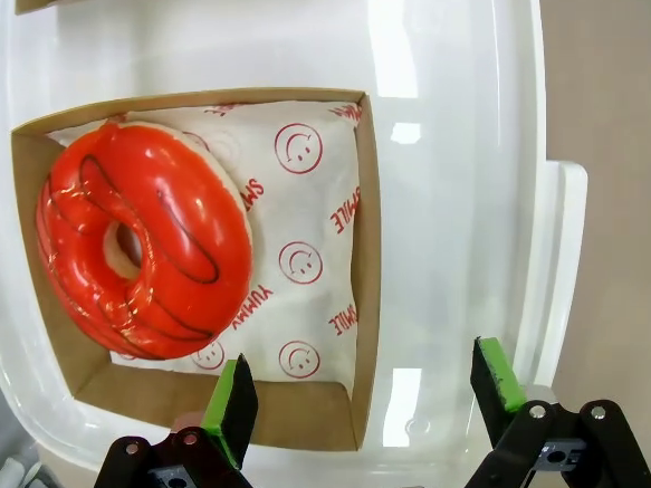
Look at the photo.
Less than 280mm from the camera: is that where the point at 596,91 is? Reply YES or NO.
YES
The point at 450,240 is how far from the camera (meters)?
About 0.144m
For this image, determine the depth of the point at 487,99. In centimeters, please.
About 12.6cm
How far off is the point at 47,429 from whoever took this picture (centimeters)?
About 20.5cm
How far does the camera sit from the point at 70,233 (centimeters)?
About 12.6cm
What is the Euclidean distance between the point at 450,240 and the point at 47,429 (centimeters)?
About 27.1cm
